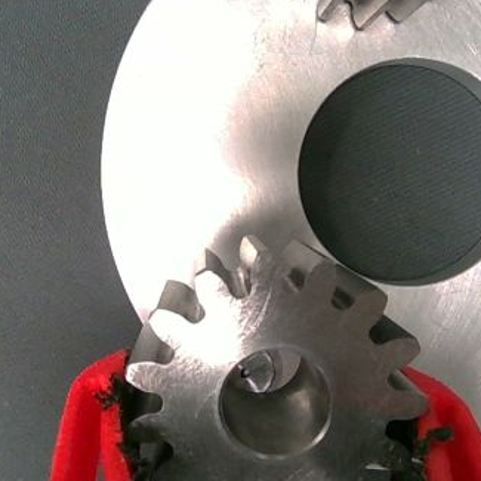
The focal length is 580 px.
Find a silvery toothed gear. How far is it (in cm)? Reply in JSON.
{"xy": [268, 335], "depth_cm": 7.6}
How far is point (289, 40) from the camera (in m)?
0.120
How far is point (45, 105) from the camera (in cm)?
12.8
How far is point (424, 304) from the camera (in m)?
0.127
